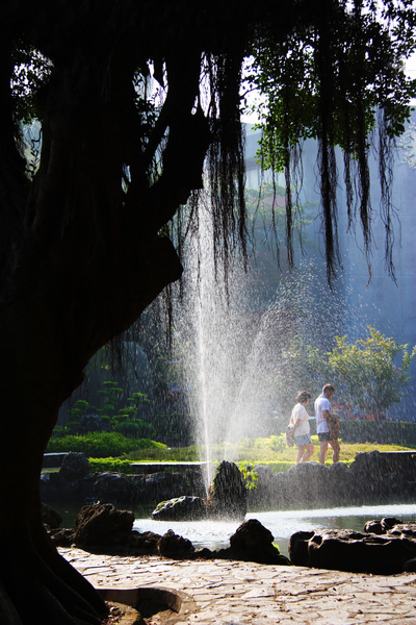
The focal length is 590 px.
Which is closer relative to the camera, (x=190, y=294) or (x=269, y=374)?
(x=190, y=294)

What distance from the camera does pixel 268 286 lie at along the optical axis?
38.7 meters

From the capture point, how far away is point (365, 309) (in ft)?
131

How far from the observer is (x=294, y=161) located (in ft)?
13.2

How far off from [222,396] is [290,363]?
7921 mm

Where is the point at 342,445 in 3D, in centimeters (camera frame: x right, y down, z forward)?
(484, 476, 2106)

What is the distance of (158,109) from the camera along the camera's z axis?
4.81 meters

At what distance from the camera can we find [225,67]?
148 inches

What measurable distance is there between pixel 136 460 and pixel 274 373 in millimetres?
13109

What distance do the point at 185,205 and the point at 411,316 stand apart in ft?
123

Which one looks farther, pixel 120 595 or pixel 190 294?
pixel 190 294

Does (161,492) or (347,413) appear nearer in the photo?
(161,492)

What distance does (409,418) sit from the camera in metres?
36.0

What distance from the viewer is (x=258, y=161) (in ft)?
17.9

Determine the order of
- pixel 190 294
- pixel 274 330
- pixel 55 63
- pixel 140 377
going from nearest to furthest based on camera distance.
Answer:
pixel 55 63, pixel 190 294, pixel 140 377, pixel 274 330

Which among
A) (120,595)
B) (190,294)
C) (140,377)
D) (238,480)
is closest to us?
(120,595)

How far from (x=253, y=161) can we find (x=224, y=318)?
1030 inches

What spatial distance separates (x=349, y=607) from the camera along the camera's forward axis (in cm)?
418

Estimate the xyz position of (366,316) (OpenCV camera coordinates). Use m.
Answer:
(10.84, 0.25, 40.06)

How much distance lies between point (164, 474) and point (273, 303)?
976 inches

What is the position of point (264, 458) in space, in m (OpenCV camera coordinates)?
(1.61, 4.16, 16.69)

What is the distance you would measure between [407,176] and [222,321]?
2233 cm

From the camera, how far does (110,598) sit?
4723 millimetres
